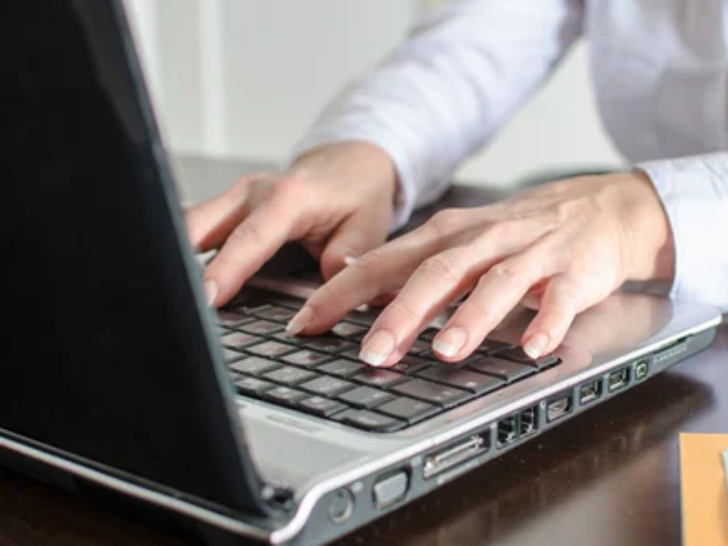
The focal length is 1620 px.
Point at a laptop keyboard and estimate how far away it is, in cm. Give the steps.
Pixel: (353, 381)
Edges: (226, 352), (557, 363)
Size in pixels = √((557 - 226)² + (363 - 352)²) = 331 px
True size ≈ 18.6 cm
Depth = focal length × true size / size in pixels = 1620 × 18.6 / 331 = 91.0 cm
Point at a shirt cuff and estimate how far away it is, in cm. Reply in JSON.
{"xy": [714, 230], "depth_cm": 113.9}
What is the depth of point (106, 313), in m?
0.734
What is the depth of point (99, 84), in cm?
68.6
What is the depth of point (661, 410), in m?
0.965
